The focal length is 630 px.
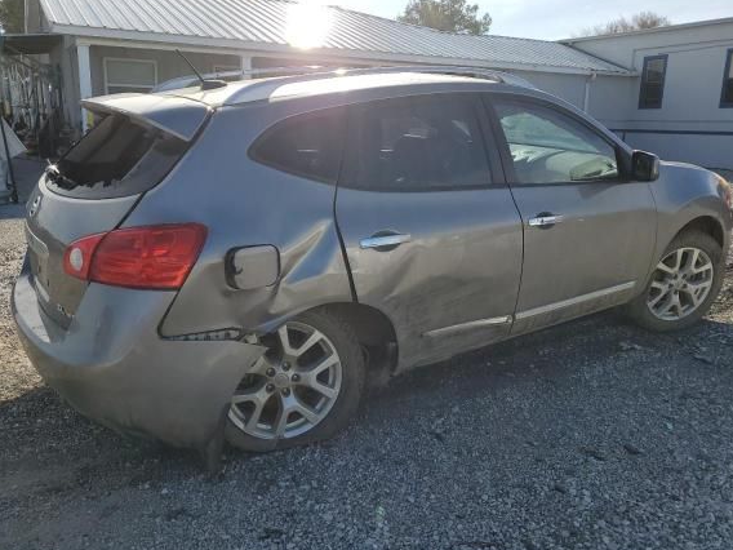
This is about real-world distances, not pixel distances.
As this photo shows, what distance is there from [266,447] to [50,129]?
15980 mm

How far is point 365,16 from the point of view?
61.0ft

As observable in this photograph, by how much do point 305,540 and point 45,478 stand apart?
4.05 ft

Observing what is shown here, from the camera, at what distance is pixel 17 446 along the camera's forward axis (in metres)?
2.97

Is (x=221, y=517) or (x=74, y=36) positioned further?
(x=74, y=36)

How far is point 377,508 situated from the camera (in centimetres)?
257

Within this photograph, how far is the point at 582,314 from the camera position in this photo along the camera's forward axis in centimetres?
389

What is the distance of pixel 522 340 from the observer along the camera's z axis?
4.29 m

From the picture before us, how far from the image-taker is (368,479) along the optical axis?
276 centimetres

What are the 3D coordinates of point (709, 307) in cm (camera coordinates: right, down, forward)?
(248, 24, 462)

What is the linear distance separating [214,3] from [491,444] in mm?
15184

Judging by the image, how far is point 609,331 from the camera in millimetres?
4482

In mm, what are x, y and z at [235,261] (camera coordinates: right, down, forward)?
(-512, -53, 2445)

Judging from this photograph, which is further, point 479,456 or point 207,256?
point 479,456

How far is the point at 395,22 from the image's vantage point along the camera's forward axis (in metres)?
18.9

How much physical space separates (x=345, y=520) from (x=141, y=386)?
0.96m

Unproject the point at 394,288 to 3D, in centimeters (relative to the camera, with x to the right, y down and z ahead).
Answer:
(13, 6, 292)

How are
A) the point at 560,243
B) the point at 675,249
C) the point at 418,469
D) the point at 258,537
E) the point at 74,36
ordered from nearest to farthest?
the point at 258,537
the point at 418,469
the point at 560,243
the point at 675,249
the point at 74,36

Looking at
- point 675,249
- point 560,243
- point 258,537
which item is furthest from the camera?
point 675,249

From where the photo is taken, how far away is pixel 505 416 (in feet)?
10.9

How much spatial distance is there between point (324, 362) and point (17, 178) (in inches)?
474

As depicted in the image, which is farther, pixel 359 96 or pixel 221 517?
pixel 359 96

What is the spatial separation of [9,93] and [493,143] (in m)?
32.4
